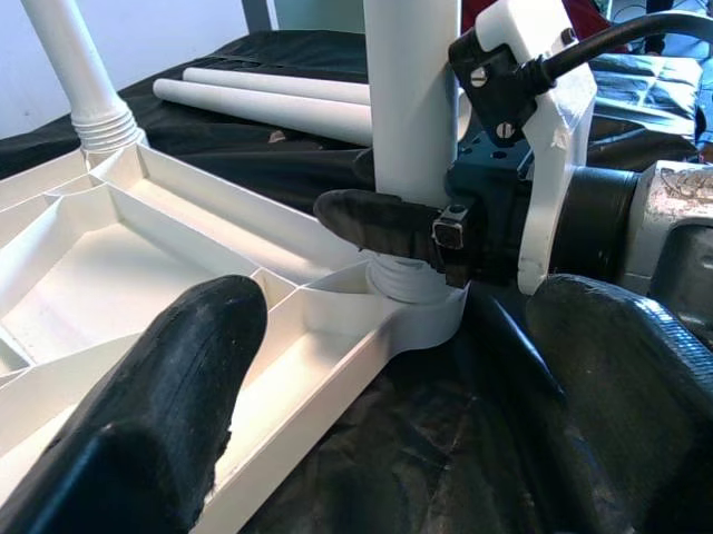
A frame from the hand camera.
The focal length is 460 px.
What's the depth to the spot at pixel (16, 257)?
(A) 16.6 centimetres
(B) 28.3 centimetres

(B)

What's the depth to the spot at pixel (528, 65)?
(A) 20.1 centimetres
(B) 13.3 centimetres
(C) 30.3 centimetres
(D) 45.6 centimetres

(B)

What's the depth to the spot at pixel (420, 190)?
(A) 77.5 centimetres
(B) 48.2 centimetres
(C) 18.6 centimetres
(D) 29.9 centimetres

(C)

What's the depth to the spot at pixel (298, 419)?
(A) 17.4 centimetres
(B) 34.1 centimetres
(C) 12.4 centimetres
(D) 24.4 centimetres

(A)

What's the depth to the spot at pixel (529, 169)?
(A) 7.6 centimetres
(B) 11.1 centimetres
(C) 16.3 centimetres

(C)

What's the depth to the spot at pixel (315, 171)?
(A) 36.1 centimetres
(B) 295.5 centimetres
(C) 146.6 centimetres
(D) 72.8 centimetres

(A)

